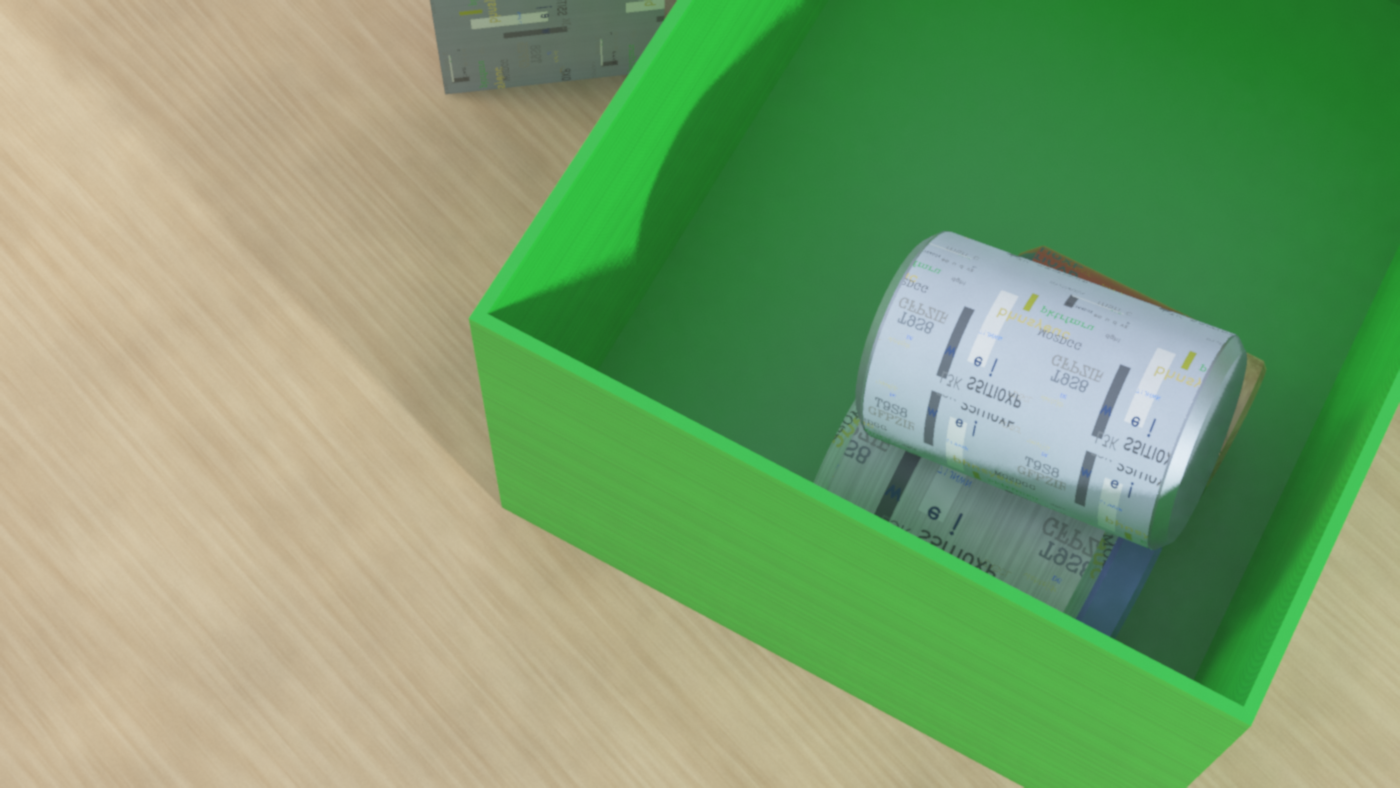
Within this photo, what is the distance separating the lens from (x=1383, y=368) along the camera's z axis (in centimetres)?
70.5

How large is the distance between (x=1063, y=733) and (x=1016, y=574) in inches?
2.52

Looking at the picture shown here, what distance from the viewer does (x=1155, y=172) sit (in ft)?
2.88

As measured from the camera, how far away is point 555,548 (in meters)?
0.81

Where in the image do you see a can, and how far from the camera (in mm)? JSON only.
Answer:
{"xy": [1050, 387], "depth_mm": 679}

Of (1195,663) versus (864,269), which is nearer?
(1195,663)

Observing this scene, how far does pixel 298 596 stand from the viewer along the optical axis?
0.80 m

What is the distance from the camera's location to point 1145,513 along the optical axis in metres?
0.68

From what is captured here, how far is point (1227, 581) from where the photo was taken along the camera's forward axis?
811 mm

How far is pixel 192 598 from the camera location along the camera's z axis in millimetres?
801

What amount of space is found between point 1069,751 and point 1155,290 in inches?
8.57

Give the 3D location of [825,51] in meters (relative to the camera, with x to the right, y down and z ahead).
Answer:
(0.052, -0.141, 0.896)

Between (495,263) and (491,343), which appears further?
(495,263)

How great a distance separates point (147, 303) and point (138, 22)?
0.13 meters

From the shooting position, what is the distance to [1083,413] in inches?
26.57

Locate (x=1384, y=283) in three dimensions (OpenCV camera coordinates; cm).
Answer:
(26.7, -4.3, 84.7)

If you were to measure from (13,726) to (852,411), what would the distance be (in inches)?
12.68

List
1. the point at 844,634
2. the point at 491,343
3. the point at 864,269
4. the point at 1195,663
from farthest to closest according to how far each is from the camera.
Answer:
the point at 864,269 → the point at 1195,663 → the point at 844,634 → the point at 491,343
